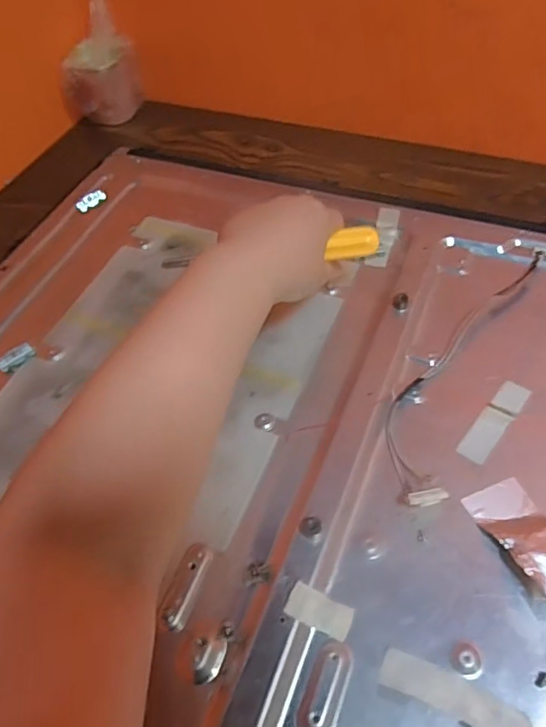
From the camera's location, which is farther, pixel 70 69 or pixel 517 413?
pixel 70 69

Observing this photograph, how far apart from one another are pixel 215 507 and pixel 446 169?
435 mm

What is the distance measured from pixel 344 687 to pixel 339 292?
0.285 metres

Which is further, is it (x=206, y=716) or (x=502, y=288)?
(x=502, y=288)

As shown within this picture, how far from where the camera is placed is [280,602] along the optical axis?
0.314 meters

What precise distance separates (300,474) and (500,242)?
0.899 feet

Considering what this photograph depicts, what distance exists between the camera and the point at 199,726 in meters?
0.288

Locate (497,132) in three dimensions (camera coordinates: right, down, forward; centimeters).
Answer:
(22.8, -23.5, 57.2)

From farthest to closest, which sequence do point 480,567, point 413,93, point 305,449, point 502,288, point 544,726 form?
1. point 413,93
2. point 502,288
3. point 305,449
4. point 480,567
5. point 544,726

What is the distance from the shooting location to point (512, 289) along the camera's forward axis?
45.0 cm

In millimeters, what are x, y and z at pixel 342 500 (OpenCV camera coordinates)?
(44, 86, 350)

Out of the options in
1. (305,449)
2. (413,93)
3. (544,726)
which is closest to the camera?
(544,726)

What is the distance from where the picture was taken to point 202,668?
299mm

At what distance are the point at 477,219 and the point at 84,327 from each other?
1.144 feet

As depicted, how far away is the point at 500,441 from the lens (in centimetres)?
37.2

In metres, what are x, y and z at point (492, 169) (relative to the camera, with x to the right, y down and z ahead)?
(0.227, -0.200, 0.579)

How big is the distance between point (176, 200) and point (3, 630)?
428 millimetres

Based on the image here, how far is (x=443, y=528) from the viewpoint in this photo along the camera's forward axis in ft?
1.110

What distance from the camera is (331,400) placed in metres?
0.398

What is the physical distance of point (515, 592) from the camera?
0.316m

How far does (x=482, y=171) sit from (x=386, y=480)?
380mm

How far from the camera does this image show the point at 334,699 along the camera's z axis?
28.7cm

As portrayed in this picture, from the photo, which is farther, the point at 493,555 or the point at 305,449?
the point at 305,449
